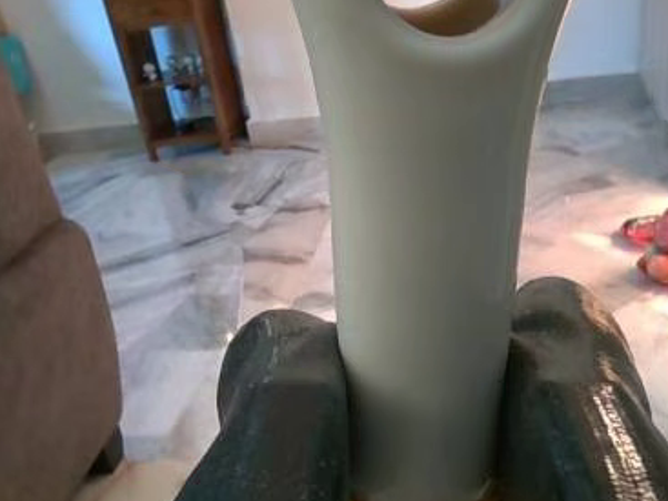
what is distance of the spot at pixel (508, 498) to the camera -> 0.081 m
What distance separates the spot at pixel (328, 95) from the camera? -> 0.072 m
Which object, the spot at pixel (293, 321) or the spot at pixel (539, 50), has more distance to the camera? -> The spot at pixel (293, 321)
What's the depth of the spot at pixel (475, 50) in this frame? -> 0.065 m
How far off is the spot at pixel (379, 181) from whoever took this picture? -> 0.072 m
